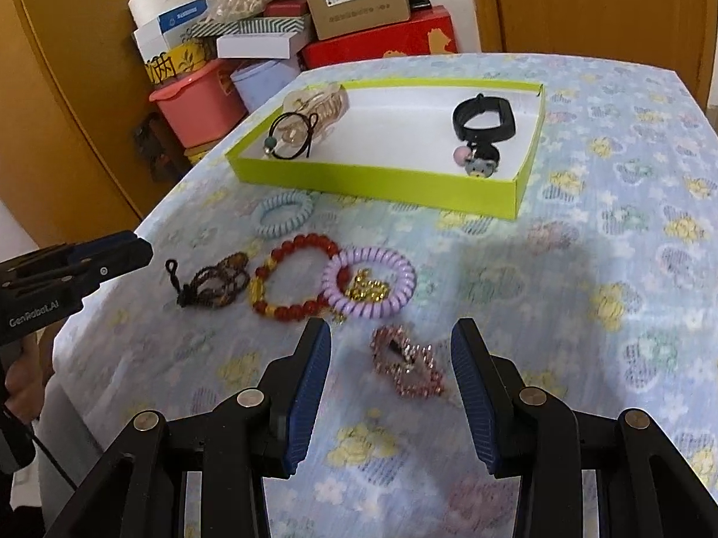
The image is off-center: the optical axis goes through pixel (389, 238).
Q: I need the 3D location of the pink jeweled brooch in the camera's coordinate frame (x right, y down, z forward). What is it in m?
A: (0.009, 0.062, 0.177)
